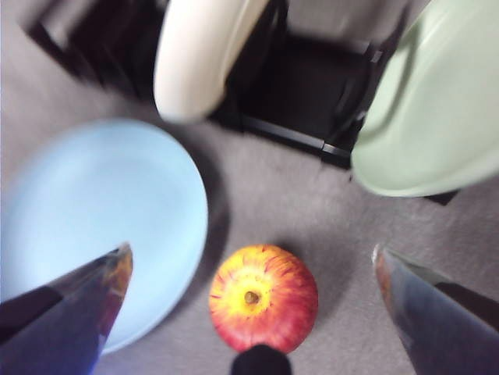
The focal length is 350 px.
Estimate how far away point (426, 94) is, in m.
0.26
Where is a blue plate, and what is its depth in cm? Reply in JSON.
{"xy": [117, 181], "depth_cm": 32.8}
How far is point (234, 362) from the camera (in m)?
0.10
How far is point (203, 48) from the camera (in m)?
0.19
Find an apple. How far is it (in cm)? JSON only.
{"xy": [263, 300], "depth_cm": 21.0}
